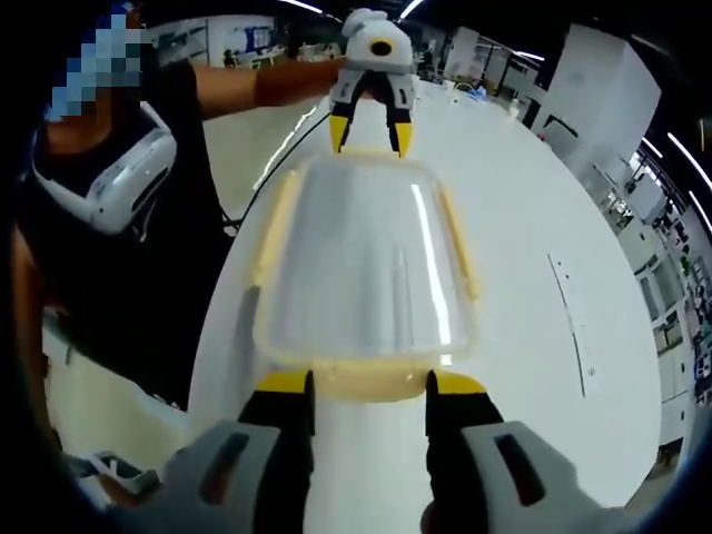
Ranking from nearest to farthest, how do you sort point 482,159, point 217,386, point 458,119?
1. point 217,386
2. point 482,159
3. point 458,119

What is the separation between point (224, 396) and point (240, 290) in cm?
13.5

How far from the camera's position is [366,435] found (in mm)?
196

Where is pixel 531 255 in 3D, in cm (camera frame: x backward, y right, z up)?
(-36.8, 31.0, 2.9)

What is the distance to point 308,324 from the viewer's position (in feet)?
0.717

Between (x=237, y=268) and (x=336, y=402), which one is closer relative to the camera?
(x=336, y=402)

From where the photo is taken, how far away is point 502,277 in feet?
1.077

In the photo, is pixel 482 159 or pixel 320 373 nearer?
pixel 320 373

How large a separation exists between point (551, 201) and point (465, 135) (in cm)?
36.0

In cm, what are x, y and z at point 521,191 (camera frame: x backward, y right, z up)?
(-49.6, 40.2, 20.6)

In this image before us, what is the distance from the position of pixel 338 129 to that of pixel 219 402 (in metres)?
0.324

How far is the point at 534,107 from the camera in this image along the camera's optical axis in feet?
7.058

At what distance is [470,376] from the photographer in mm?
240

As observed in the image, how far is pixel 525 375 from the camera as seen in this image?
24.2 cm

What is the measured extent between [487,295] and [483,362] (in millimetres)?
100

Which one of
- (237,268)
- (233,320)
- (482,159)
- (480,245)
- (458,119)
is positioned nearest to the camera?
(233,320)

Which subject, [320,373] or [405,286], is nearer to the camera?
[320,373]

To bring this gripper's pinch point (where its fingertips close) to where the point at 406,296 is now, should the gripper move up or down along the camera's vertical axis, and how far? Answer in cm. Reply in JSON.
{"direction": "up", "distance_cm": 2.8}

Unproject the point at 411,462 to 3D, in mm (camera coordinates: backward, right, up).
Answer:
(-181, 45, -200)

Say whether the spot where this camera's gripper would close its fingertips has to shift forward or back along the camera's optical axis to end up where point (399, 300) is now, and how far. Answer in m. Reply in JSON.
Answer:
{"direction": "forward", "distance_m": 0.109}

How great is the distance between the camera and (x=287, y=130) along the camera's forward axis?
2.181m

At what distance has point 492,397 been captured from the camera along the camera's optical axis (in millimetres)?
226

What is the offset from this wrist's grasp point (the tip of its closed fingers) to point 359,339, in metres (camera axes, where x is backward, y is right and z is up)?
(-0.097, -0.019, -0.013)

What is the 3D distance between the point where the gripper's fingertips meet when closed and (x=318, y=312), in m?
0.113

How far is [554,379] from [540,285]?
0.167 meters

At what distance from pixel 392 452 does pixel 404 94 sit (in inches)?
15.66

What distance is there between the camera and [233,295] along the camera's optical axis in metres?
0.263
